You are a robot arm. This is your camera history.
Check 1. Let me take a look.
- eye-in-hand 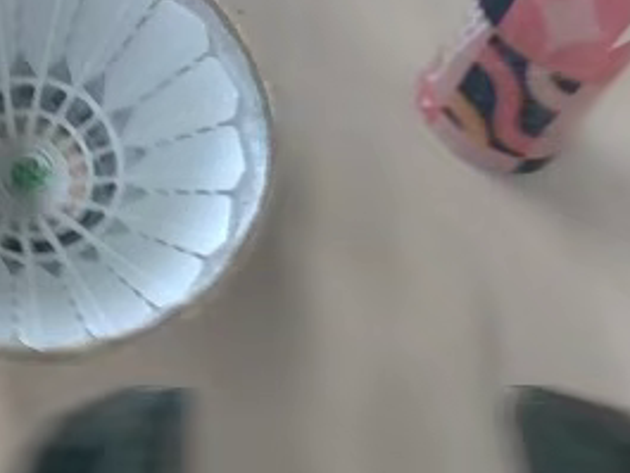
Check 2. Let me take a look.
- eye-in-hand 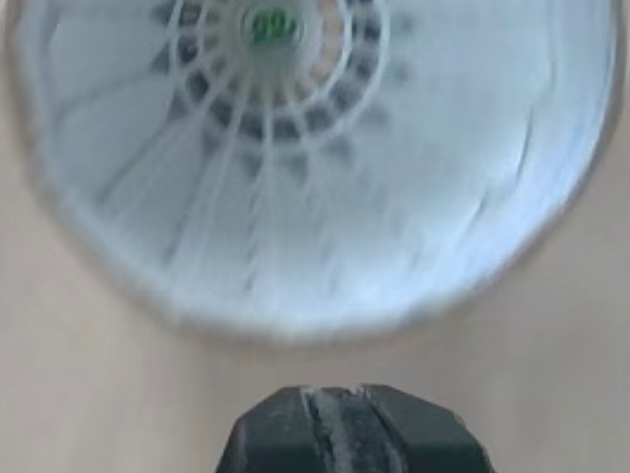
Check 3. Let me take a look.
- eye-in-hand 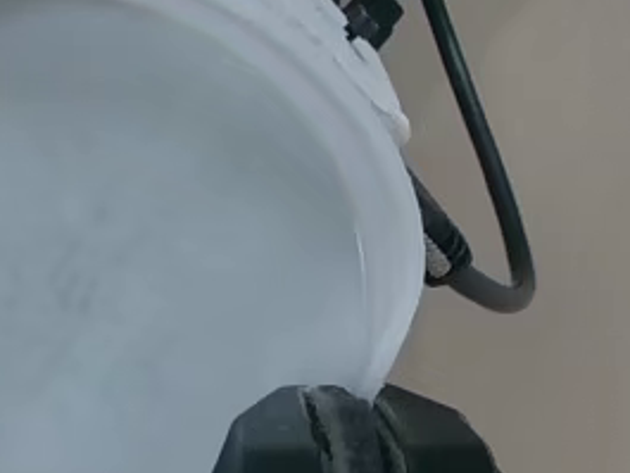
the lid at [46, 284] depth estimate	10.2 cm
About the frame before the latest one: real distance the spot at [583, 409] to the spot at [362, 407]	19.4 cm
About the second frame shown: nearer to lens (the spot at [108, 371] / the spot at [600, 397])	The spot at [108, 371]
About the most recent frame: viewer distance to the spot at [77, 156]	10.1 cm
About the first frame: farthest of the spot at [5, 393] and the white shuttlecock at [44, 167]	The spot at [5, 393]
